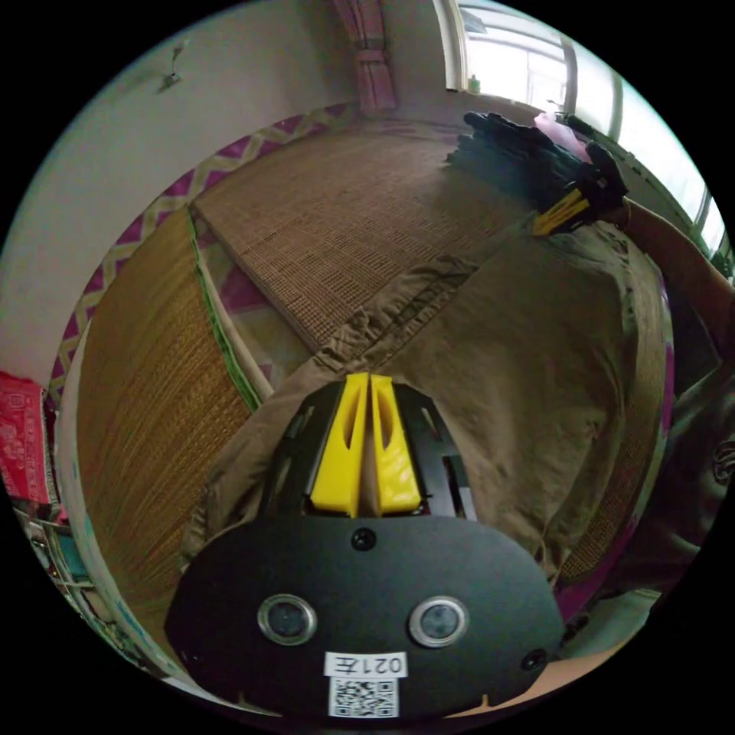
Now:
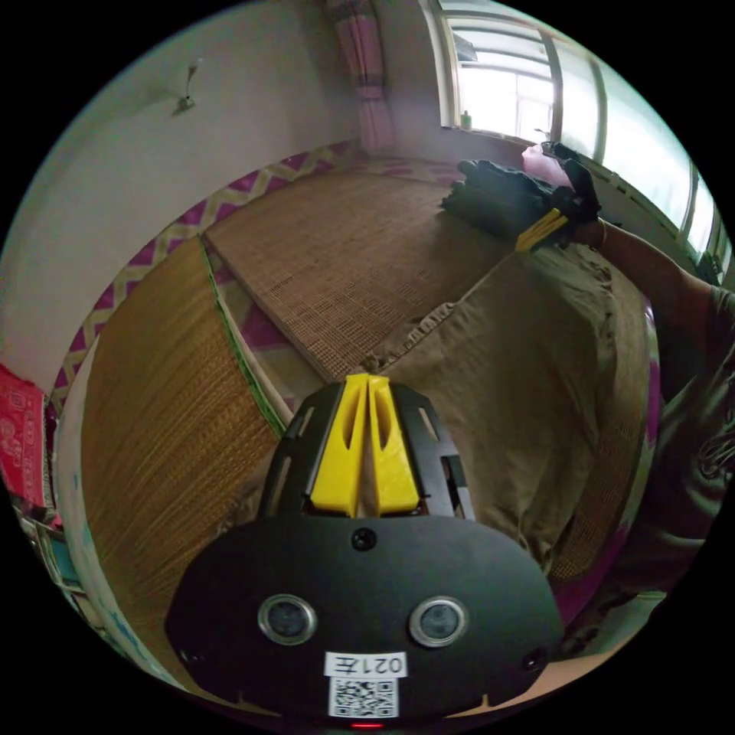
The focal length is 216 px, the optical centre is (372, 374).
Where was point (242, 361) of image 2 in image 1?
[216, 326]
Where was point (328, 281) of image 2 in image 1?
[315, 234]
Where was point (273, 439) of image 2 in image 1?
[245, 413]
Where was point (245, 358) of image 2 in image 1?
[220, 322]
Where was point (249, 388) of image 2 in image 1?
[222, 355]
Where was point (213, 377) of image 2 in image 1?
[187, 345]
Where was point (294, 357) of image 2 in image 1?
[274, 318]
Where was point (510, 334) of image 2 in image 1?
[527, 293]
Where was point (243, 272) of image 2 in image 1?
[227, 234]
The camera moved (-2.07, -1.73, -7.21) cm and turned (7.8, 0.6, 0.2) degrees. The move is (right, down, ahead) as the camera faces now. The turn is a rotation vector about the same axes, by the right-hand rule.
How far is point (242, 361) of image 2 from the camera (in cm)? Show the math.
Match in image 1: (216, 326)
Lens distortion: too large to triangulate
Depth: about 45.7 cm
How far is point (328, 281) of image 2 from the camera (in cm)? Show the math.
Match in image 1: (315, 234)
Lens distortion: too large to triangulate
Depth: about 56.6 cm
